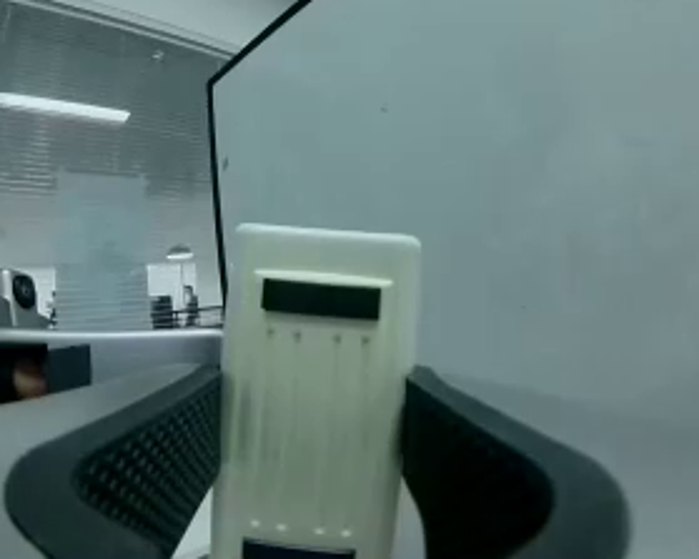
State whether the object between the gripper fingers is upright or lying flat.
Upright.
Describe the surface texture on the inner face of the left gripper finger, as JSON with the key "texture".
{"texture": "grid of small raised bumps"}
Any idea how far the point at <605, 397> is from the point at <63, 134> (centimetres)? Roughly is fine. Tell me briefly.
Around 149 cm.
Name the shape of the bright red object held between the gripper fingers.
It's pale cream, not red; rectangular.
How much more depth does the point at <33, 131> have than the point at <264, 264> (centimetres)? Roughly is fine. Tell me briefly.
Roughly 83 cm farther from the camera.
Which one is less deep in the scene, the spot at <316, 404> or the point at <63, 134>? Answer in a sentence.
The spot at <316, 404> is in front.
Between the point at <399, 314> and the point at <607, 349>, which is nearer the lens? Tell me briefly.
Looks like the point at <399, 314>.
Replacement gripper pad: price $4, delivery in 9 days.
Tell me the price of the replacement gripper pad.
The replacement gripper pad costs $4.
